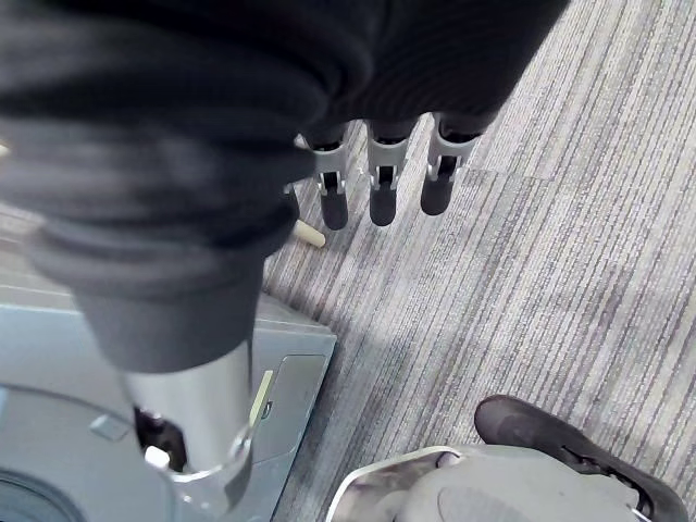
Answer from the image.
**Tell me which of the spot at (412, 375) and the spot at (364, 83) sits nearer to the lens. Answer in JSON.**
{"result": "spot at (364, 83)"}

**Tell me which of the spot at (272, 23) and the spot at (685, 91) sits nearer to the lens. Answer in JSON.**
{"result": "spot at (272, 23)"}

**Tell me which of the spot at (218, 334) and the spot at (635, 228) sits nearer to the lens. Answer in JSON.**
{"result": "spot at (218, 334)"}

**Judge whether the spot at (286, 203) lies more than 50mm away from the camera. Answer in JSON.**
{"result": true}

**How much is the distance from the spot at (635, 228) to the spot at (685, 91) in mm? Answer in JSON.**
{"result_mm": 173}

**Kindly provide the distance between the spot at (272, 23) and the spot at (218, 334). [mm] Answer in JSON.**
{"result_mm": 49}

